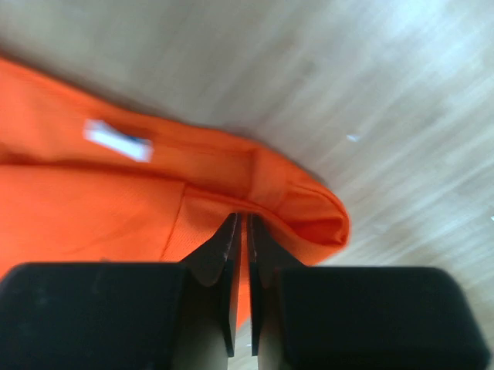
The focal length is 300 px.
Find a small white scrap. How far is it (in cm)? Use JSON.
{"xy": [136, 148], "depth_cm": 13.7}
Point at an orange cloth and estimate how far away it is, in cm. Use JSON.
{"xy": [78, 200], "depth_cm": 15.6}
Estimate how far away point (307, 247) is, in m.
0.15
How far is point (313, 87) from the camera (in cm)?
12.0
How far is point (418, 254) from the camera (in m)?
0.16
